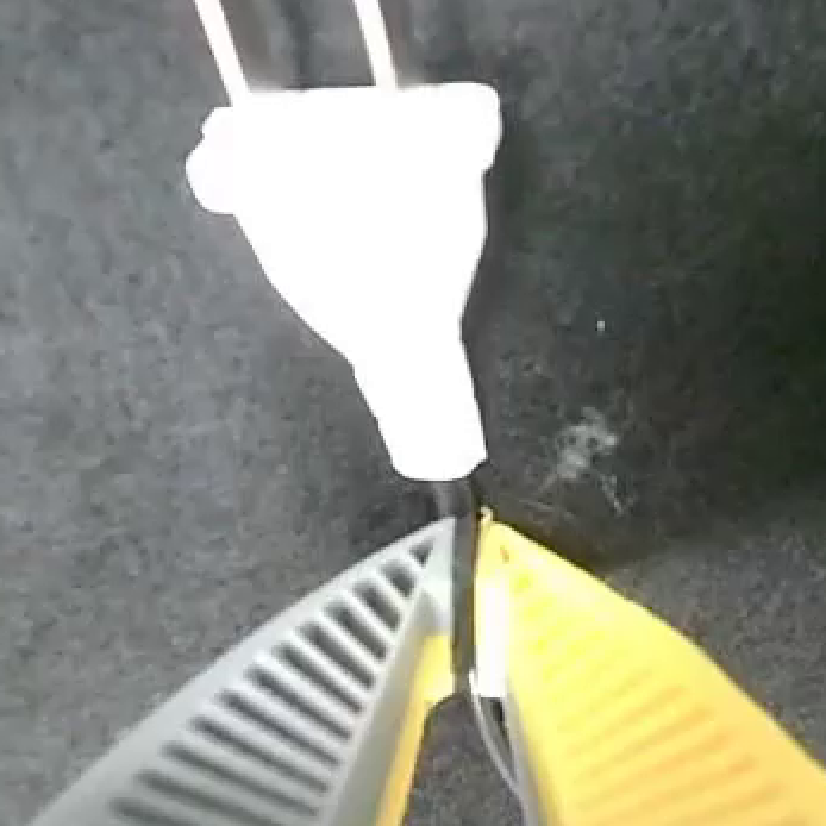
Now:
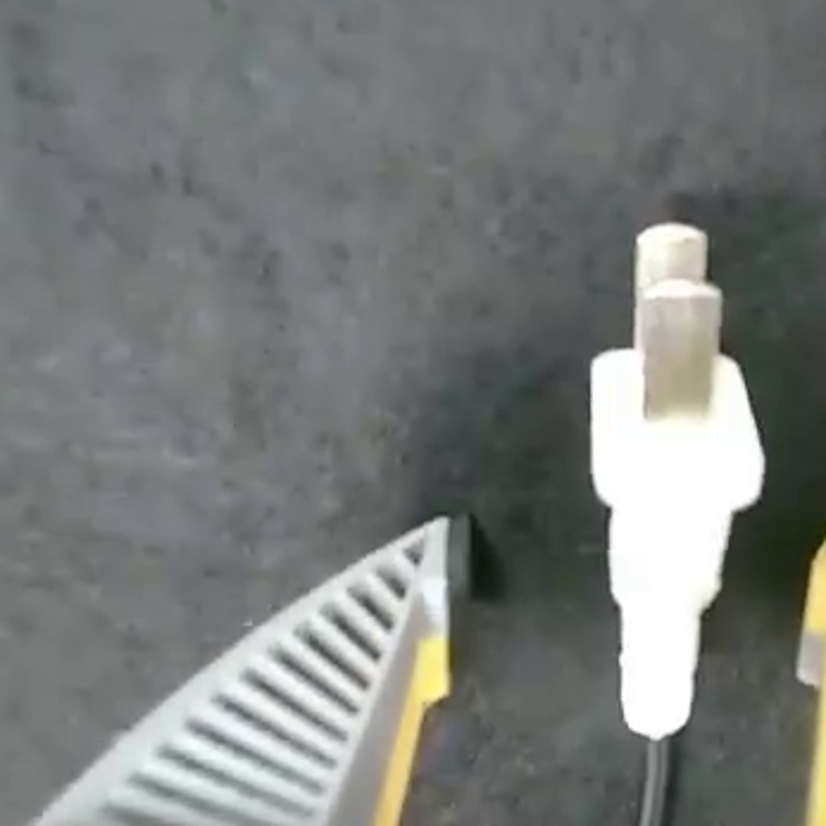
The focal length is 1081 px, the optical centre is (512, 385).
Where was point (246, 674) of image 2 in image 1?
on the gripper
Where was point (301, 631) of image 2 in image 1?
on the gripper
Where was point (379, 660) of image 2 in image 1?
on the gripper
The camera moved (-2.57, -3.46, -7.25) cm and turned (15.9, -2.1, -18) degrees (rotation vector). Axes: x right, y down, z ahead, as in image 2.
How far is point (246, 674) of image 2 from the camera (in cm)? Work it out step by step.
Match in image 1: it moves with the camera, so can't triangulate
Depth ≈ 10.1 cm
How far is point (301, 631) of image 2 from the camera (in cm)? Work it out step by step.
Match in image 1: it moves with the camera, so can't triangulate
Depth ≈ 10.8 cm
